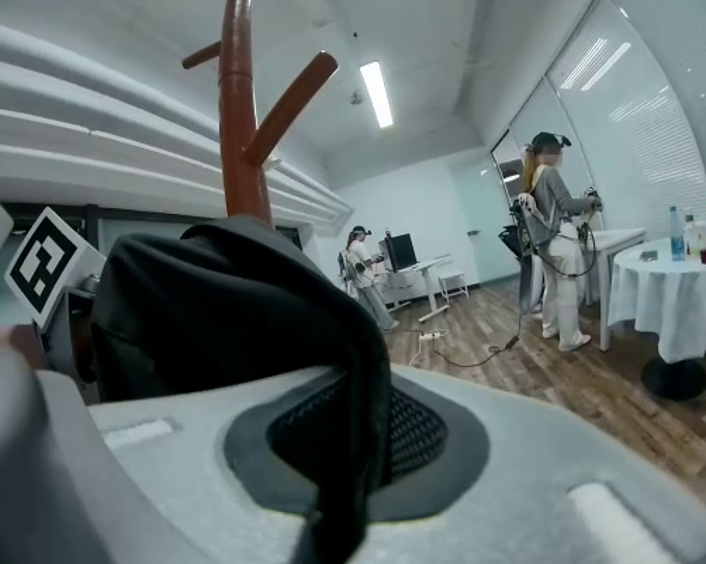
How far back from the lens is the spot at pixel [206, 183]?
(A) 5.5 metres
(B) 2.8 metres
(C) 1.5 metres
(C)
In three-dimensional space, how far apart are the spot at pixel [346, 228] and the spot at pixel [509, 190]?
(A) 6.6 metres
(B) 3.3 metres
(B)
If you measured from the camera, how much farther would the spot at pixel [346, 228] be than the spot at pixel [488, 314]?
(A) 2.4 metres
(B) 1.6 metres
(B)
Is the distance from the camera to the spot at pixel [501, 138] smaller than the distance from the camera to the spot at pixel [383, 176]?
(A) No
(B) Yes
(B)
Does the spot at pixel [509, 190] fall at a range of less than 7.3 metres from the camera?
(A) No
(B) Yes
(B)
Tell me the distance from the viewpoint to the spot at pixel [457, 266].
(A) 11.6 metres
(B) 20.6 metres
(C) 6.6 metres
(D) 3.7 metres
(D)
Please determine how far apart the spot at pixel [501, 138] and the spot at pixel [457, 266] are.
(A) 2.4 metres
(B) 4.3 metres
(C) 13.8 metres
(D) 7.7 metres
(A)
